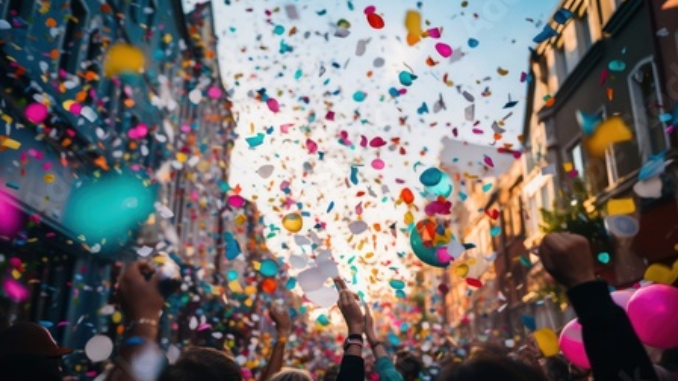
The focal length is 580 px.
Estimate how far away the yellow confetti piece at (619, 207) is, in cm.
525.0
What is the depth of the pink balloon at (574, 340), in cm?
352.9
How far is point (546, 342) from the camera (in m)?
3.884
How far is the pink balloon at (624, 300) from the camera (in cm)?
363.1
